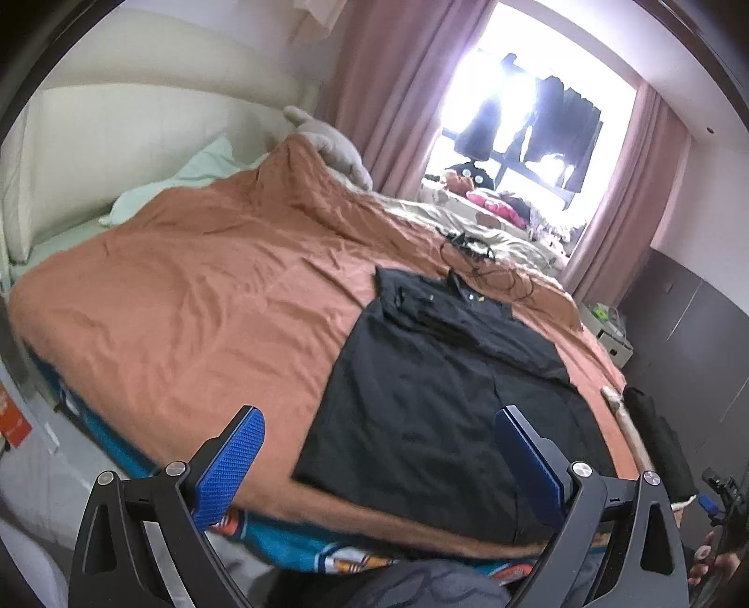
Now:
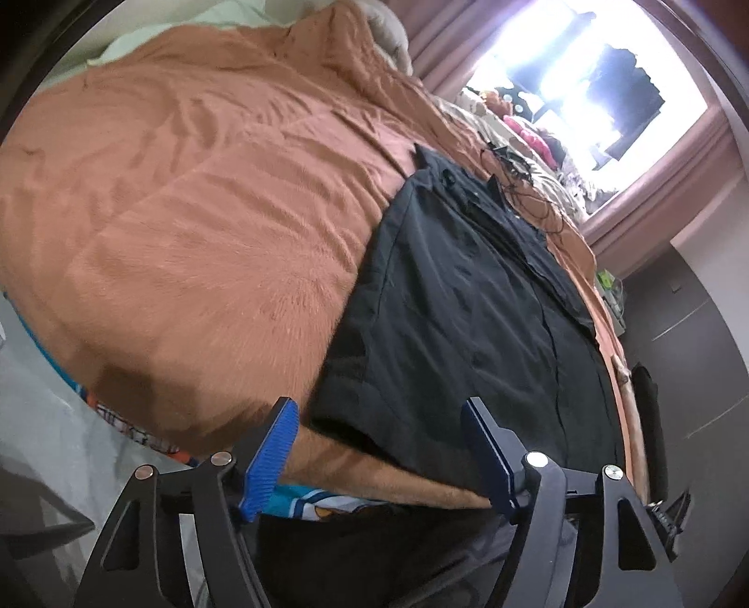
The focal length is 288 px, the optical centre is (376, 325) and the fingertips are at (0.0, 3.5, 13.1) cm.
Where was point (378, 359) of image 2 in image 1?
[328, 446]
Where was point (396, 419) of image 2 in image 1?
[342, 476]
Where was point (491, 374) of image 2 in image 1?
[422, 445]
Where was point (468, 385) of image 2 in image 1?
[397, 455]
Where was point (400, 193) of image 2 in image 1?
[354, 329]
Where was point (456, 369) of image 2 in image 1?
[387, 446]
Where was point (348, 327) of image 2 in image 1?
[313, 432]
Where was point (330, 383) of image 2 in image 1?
[303, 461]
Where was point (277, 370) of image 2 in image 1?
[277, 457]
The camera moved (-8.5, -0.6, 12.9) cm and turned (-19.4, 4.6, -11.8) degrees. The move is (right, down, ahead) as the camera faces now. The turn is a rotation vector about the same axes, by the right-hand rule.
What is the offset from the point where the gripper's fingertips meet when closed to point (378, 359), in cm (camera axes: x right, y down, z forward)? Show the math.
Same point in image 1: (328, 446)
Lens distortion: too large to triangulate
Depth by eye ≈ 15.9 cm
Right of the camera = (x − centre x) × depth / focal length = (378 − 376) × 15.9 / 288 = 0.1 cm
Down from the camera = (y − centre y) × depth / focal length = (359 − 325) × 15.9 / 288 = 1.9 cm
From the fingertips = (right, down, depth) − fingertips = (0.1, 1.9, 15.9) − (0.0, 3.5, 13.1) = (0.1, -1.6, 2.8) cm
Would closing now pinch that exact spot? no
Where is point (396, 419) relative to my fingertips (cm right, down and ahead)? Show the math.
Same point in image 1: (342, 476)
Lens distortion: too large to triangulate
Depth by eye ≈ 14.8 cm
Right of the camera ≈ 1.1 cm
Down from the camera ≈ 5.0 cm
From the fingertips = (right, down, depth) − fingertips = (1.1, 5.0, 14.8) − (0.0, 3.5, 13.1) = (1.1, 1.5, 1.7) cm
Would closing now pinch that exact spot? no
